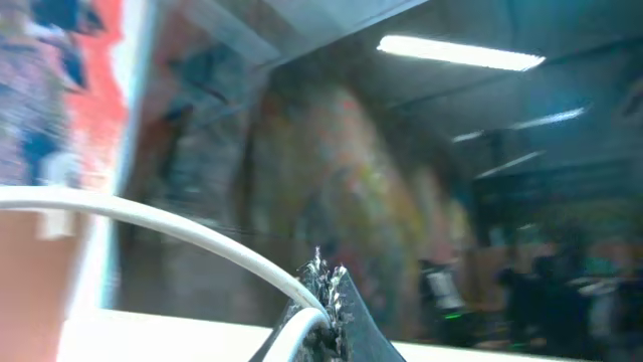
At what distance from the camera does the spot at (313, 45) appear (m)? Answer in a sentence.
The distance between the lens and the spot at (313, 45) is 1.323 meters.

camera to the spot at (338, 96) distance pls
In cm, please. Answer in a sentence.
The distance between the lens and the spot at (338, 96) is 134.7 centimeters.

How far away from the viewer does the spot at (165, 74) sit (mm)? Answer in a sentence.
The distance between the lens and the spot at (165, 74) is 1001 millimeters.

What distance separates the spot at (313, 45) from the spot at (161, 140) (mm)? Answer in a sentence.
The direct distance between the spot at (313, 45) and the spot at (161, 140) works out to 718 millimeters.

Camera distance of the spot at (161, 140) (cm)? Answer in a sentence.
The range from the camera to the spot at (161, 140) is 95.4 centimeters.

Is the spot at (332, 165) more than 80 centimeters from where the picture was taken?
yes

